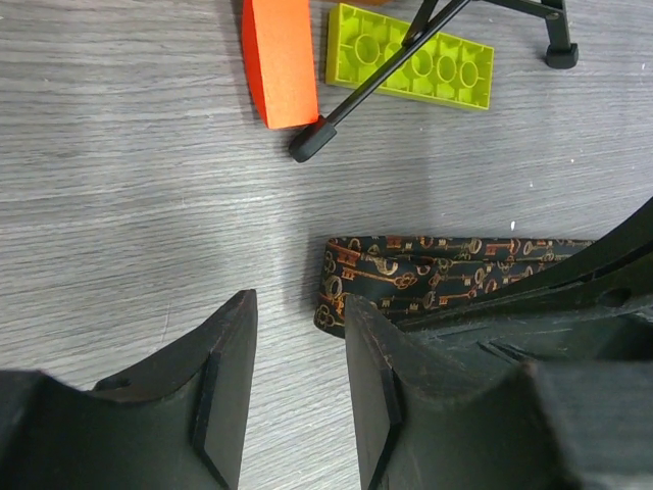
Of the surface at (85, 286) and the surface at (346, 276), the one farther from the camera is the surface at (346, 276).
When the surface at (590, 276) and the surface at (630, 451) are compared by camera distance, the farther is the surface at (590, 276).
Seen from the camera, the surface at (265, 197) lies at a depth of nineteen centimetres.
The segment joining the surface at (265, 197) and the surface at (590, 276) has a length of thirteen centimetres.
